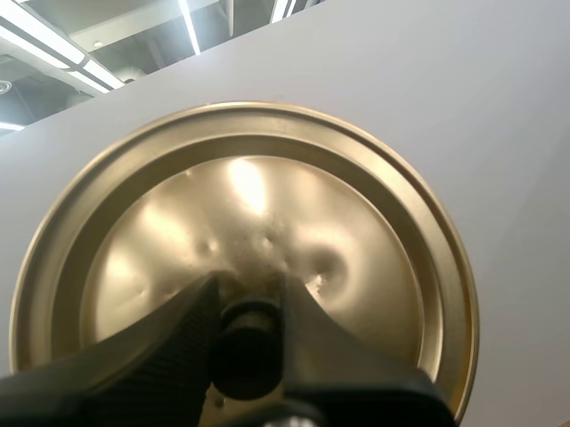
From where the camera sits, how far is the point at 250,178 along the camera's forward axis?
14.2cm

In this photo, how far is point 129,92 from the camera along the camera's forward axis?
41.3 cm

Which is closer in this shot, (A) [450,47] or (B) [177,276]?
(B) [177,276]

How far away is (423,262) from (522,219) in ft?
1.614

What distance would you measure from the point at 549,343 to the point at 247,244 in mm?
653

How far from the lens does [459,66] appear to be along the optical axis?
1.552 feet

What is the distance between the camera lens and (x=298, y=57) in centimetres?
43.8

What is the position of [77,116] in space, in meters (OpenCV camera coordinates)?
(-0.253, -0.114, 0.407)

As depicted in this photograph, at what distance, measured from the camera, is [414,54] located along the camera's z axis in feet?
1.513

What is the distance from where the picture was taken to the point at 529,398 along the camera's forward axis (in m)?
0.581

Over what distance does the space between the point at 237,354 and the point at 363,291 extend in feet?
0.186

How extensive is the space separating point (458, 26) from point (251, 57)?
284 mm

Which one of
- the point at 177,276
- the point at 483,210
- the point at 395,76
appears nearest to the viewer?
the point at 177,276

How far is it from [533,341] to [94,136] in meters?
0.720

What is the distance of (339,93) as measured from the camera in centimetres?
45.3

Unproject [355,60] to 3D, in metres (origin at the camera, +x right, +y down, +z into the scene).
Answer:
(0.084, -0.198, 0.450)

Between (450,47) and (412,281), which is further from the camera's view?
(450,47)

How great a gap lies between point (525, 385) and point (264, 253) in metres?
0.653

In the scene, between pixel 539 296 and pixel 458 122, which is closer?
pixel 458 122

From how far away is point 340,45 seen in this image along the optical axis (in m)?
0.444

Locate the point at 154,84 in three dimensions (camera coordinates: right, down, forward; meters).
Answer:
(-0.165, -0.155, 0.416)

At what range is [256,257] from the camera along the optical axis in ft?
0.464

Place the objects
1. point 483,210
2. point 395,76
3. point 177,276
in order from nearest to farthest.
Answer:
point 177,276, point 395,76, point 483,210
